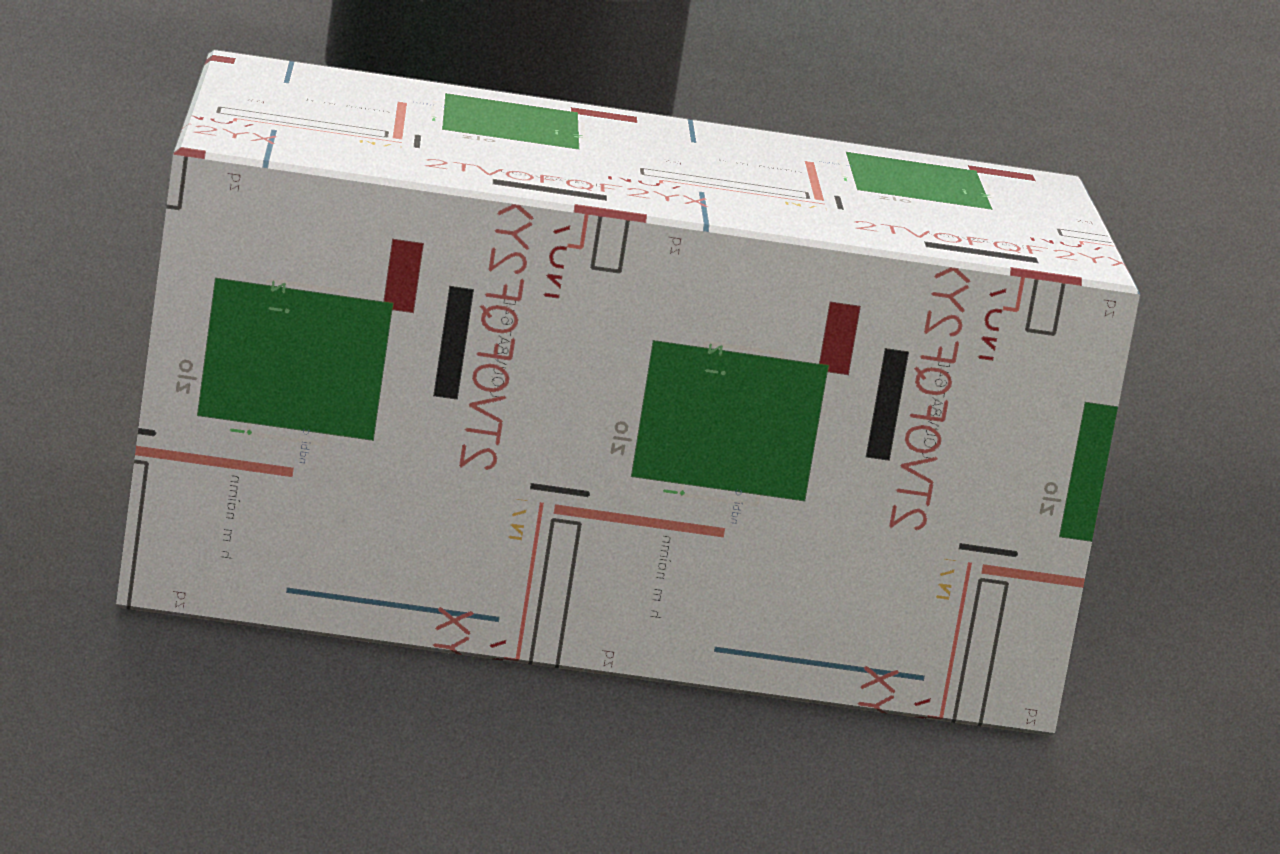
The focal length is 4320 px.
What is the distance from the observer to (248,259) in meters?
0.56

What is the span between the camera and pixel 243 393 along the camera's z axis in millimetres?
568

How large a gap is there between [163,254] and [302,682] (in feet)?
0.19

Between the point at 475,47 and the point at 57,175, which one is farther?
the point at 475,47

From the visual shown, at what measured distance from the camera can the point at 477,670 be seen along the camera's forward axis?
0.57 m

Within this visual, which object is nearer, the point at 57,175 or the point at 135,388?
the point at 135,388

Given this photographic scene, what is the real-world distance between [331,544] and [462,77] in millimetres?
309

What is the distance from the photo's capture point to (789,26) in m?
1.04

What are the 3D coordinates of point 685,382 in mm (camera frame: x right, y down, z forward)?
(6, -6, 569)

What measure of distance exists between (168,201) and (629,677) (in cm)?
8.9

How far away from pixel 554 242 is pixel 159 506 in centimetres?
6.3

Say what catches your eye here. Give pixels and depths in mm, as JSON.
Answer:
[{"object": "box", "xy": [625, 394], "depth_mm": 569}]

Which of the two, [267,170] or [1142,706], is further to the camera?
[1142,706]

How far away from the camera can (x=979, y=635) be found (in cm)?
58.0

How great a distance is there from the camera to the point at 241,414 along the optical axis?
56.8 centimetres

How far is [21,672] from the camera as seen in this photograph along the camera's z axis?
54.8cm

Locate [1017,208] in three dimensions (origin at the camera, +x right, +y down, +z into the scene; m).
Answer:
(0.052, -0.030, 0.600)

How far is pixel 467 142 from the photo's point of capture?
587mm
